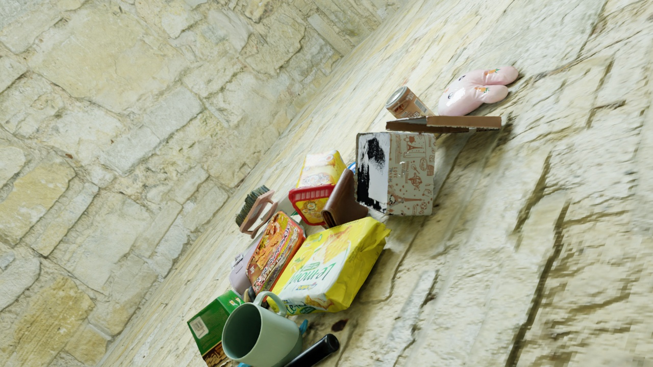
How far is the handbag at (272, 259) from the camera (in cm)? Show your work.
Edges: (300, 218), (234, 291)
Real span parallel to the image plane ≈ 23.6 cm
Span in pixels = √((300 - 234)² + (291 - 218)²) = 98 px
Focal length ≈ 470 px
Distance = focal length × real span / span in pixels = 470 × 23.6 / 98 = 113.2 cm
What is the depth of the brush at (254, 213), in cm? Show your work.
Edges: (272, 189), (240, 232)
Real span parallel to the image plane ≈ 13.1 cm
Span in pixels = √((272 - 240)² + (232 - 189)²) = 54 px
Distance = focal length × real span / span in pixels = 470 × 13.1 / 54 = 114.0 cm
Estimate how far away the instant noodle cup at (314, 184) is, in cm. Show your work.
Edges: (334, 150), (308, 224)
Real span parallel to the image plane ≈ 16.1 cm
Span in pixels = √((334 - 308)² + (224 - 150)²) = 78 px
Distance = focal length × real span / span in pixels = 470 × 16.1 / 78 = 97.0 cm
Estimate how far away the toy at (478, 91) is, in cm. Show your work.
Edges: (438, 105), (518, 72)
Real span parallel to the image plane ≈ 16.1 cm
Span in pixels = √((518 - 438)² + (105 - 72)²) = 87 px
Distance = focal length × real span / span in pixels = 470 × 16.1 / 87 = 87.0 cm
